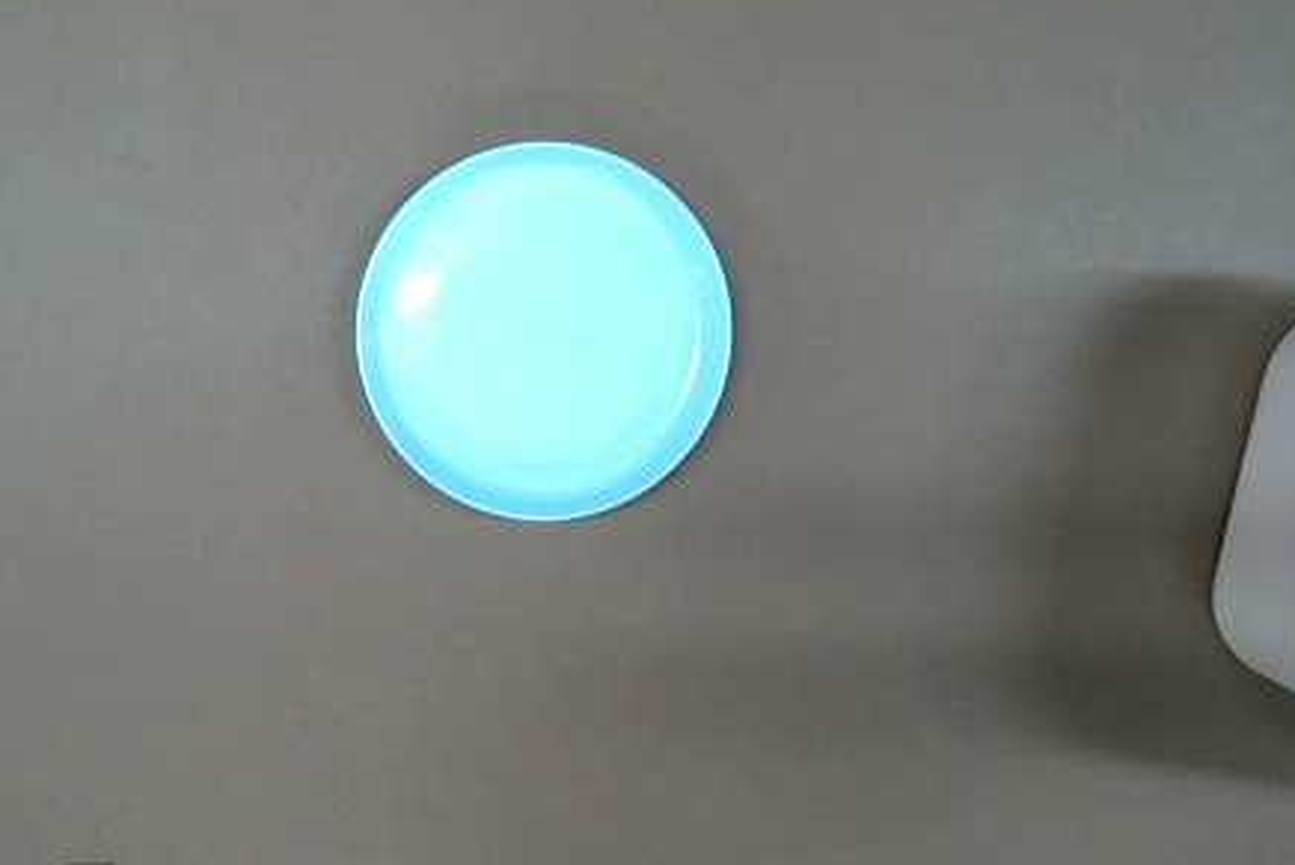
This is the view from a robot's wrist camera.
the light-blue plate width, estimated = 186 millimetres
